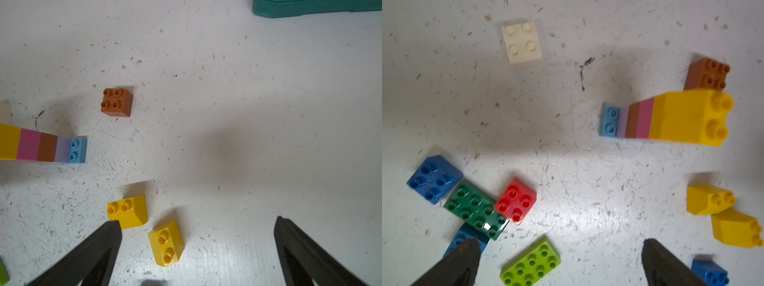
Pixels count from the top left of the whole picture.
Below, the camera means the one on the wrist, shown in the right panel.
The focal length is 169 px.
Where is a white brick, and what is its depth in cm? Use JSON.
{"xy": [521, 42], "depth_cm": 15.7}
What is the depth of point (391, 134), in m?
0.169
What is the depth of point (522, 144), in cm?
18.4
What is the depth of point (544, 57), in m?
0.179
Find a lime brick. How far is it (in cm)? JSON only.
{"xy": [530, 265], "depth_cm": 18.4}
